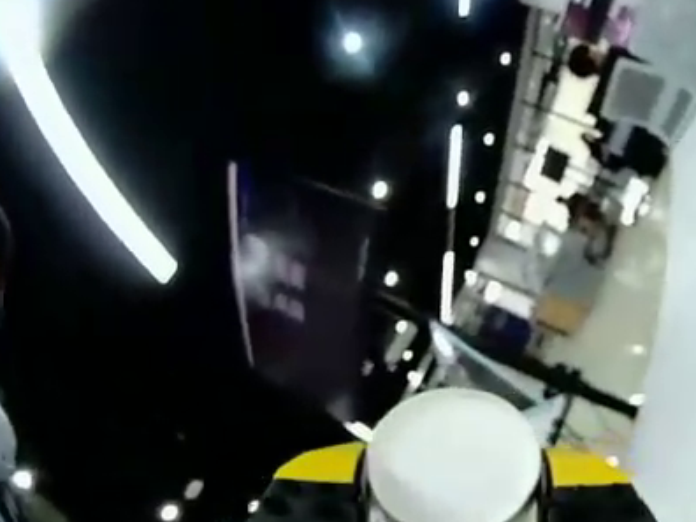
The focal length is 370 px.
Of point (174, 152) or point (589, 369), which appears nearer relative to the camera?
point (174, 152)

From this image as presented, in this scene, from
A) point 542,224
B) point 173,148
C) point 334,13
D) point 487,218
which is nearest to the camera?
point 173,148

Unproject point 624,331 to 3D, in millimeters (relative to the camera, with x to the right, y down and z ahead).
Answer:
(2703, 689, 2911)

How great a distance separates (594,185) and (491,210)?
182.1cm

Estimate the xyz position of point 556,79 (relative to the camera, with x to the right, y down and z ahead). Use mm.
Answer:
(2940, -2854, 4545)

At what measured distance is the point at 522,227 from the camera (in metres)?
5.596

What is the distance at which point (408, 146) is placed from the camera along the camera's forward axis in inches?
161.69

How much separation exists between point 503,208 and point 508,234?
1.498ft

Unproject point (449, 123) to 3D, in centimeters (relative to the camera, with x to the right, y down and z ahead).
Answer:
(121.2, -177.9, 444.6)

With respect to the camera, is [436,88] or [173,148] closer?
[173,148]

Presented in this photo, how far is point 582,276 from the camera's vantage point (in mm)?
4681

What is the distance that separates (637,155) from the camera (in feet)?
11.181

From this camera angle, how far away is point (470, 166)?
546.0cm

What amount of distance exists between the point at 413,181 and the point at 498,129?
82.85 inches

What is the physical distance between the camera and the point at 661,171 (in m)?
3.276

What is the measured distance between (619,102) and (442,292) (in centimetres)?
486.7

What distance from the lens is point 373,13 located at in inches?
112.88

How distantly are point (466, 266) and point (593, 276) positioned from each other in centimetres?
222.1

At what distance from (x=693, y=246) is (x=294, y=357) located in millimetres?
933

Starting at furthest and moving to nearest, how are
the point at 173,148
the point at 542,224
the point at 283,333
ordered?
1. the point at 542,224
2. the point at 173,148
3. the point at 283,333

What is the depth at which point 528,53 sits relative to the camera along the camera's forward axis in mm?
4660

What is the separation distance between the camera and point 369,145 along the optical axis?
3.688m

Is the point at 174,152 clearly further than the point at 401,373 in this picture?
No
